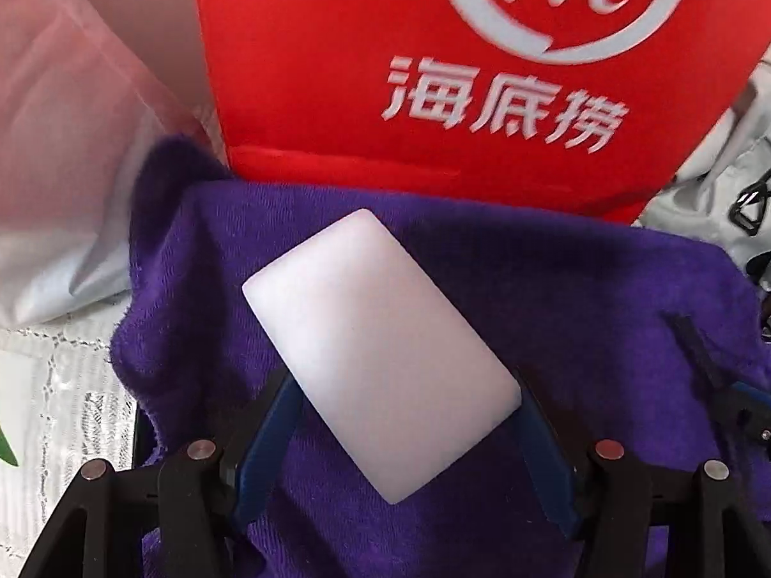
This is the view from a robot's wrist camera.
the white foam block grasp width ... 1.9 inches
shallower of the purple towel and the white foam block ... the white foam block
